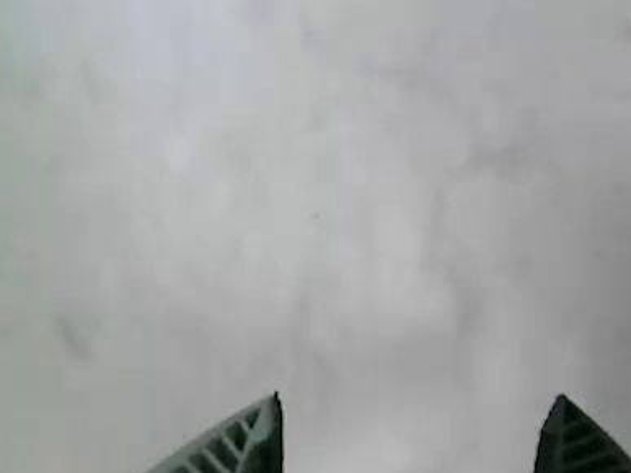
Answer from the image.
what is distance of the point at (x=437, y=286) to the camera
A: 3.2 cm
B: 13.9 cm
C: 6.6 cm
D: 29.0 cm

B

How far is the point at (x=123, y=304) from me, looking through this camera?
A: 14.7 cm
B: 28.2 cm

A

Is the point at (x=101, y=170) nearer than 40 cm to the camera or not?
A: No
B: Yes

B

How far away does the point at (x=357, y=400) sit from the point where this was shot?
A: 14.0 cm
B: 44.6 cm
C: 25.0 cm

A

Depth reading at the point at (x=538, y=72)?
A: 29.1 cm
B: 13.6 cm
C: 62.2 cm

B

For this image, determine the depth of the point at (x=158, y=428).
A: 2.0 cm
B: 3.9 cm
C: 14.6 cm
D: 7.5 cm

C

what is distance of the point at (x=57, y=294) to the camera
A: 15.0 cm
B: 8.1 cm
C: 27.6 cm
D: 4.4 cm

A

How far off is the point at (x=538, y=72) from the point at (x=57, y=294)?
A: 10.2 cm
B: 15.2 cm

A

